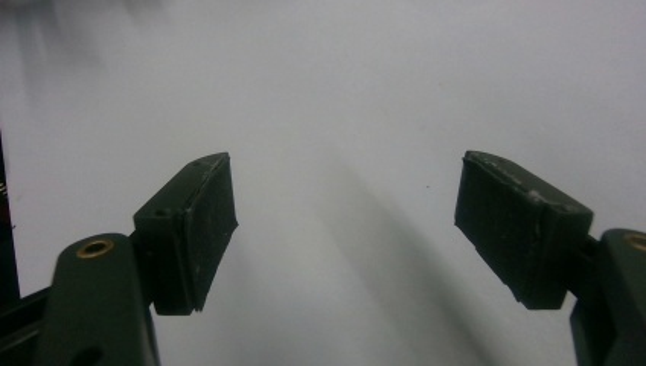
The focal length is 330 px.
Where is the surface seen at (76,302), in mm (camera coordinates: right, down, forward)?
(-41, 20, 54)

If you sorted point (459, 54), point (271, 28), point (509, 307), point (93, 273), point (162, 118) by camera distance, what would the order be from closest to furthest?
1. point (93, 273)
2. point (509, 307)
3. point (459, 54)
4. point (162, 118)
5. point (271, 28)

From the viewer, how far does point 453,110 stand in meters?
0.161

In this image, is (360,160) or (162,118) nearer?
(360,160)

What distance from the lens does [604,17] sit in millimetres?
170

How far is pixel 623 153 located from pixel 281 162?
14.7 cm

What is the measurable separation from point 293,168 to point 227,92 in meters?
0.075

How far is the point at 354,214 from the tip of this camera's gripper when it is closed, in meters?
0.034

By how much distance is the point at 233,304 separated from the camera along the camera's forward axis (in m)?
0.137

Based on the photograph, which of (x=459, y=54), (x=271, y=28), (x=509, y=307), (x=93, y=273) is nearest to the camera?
(x=93, y=273)

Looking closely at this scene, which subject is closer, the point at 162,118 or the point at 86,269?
the point at 86,269

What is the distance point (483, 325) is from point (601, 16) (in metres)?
0.172

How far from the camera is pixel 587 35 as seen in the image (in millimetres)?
166

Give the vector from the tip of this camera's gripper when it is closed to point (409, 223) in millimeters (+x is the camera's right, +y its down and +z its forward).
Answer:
(27, 10, 26)

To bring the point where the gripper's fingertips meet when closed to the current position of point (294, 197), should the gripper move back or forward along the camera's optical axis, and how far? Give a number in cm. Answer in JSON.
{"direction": "forward", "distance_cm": 4.4}

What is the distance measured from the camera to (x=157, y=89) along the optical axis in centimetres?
21.9

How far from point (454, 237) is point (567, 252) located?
61 millimetres

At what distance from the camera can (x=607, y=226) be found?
0.121 metres

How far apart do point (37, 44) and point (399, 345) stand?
0.363m

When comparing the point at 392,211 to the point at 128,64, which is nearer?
the point at 392,211

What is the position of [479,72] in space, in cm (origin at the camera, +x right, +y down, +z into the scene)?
(8.1, -5.7, 17.0)

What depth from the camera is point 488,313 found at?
0.380ft

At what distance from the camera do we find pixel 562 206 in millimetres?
69

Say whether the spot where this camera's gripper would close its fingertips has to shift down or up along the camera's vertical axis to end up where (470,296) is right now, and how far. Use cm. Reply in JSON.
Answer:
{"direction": "down", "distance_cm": 3.5}

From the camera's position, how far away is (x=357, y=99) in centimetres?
17.8

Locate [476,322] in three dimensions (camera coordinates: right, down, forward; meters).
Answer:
(0.054, 0.049, 0.115)

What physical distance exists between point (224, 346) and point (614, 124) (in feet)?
0.610
